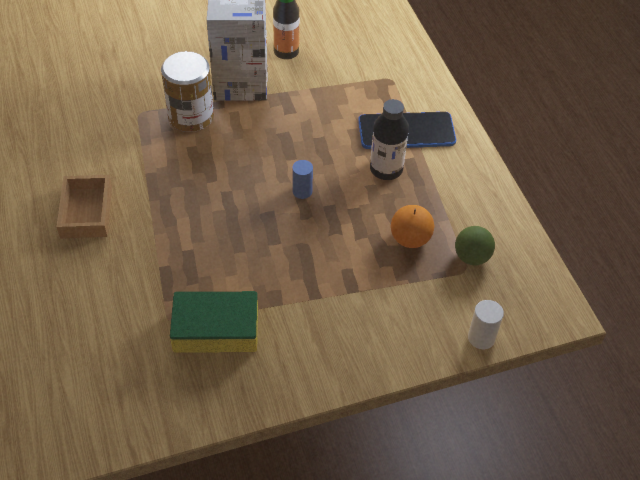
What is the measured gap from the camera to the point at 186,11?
1.687 m

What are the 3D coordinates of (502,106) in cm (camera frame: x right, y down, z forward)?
(47.2, -34.5, 242.2)

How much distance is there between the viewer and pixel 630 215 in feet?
7.239

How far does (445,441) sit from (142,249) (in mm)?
797

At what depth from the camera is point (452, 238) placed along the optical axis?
1381mm

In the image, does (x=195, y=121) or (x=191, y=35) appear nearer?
(x=195, y=121)

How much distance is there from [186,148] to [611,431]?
3.358 feet

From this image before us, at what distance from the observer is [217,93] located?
5.036ft

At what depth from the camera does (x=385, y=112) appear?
135.7cm

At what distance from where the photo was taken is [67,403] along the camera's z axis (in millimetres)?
1202

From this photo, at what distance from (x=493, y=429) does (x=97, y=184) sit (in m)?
0.934

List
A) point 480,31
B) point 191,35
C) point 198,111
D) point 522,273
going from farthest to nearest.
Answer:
point 480,31 > point 191,35 > point 198,111 > point 522,273

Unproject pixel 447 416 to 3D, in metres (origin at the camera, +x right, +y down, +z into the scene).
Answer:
(0.255, 0.353, 1.874)

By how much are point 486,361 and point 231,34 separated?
626 mm

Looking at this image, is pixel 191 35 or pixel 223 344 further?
pixel 191 35

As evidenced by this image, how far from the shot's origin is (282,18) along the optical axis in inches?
60.82

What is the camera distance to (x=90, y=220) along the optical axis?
4.537 feet
